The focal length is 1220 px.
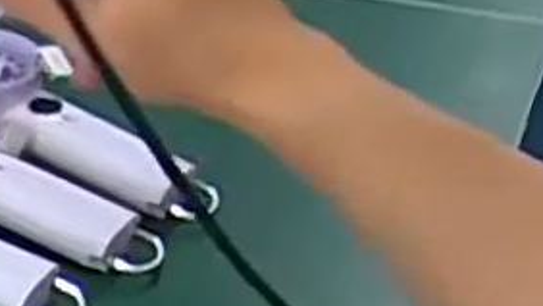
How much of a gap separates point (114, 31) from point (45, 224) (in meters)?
0.254

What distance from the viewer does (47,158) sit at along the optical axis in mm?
728

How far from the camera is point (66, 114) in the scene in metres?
0.725

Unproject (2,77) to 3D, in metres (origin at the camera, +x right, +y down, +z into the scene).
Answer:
(-0.166, -0.047, 0.746)

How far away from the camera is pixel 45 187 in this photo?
0.682m

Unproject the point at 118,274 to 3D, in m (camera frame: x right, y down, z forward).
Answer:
(-0.083, 0.066, 0.654)

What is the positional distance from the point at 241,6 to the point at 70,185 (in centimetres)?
25.2

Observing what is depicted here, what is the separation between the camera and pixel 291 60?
1.556 ft

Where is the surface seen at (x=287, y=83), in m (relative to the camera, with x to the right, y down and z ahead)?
(0.006, -0.027, 0.476)

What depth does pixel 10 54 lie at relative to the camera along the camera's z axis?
29.58 inches

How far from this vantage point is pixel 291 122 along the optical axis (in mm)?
480

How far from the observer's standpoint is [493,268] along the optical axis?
508 mm

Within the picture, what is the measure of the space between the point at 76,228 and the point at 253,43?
245mm

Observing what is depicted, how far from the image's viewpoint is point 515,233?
19.59 inches

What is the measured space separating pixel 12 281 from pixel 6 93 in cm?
16.5

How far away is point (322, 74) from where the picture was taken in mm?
481
